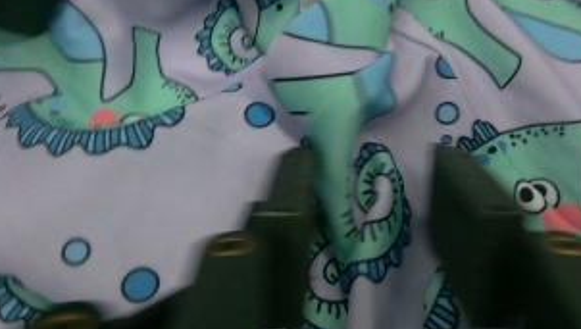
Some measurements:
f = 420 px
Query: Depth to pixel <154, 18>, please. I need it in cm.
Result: approx. 14.0 cm
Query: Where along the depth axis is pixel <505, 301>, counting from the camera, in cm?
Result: approx. 7.0 cm
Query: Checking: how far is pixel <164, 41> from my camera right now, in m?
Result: approx. 0.141 m
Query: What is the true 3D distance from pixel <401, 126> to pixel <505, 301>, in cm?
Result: approx. 5.6 cm
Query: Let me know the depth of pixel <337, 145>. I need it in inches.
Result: approx. 3.7 in
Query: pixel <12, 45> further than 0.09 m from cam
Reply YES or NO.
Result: YES
